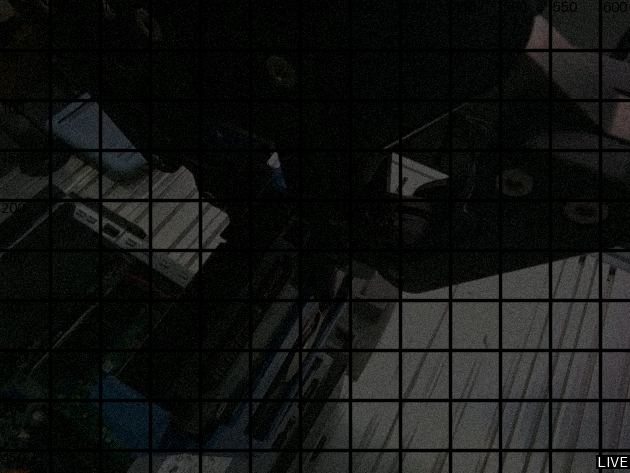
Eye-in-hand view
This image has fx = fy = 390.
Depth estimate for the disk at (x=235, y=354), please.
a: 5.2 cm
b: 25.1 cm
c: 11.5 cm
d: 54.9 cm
c: 11.5 cm

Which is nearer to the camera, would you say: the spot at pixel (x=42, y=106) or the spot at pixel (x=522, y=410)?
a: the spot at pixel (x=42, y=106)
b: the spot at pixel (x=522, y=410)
b: the spot at pixel (x=522, y=410)

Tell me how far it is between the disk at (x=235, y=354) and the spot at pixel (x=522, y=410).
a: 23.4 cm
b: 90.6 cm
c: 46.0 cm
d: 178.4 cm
c: 46.0 cm

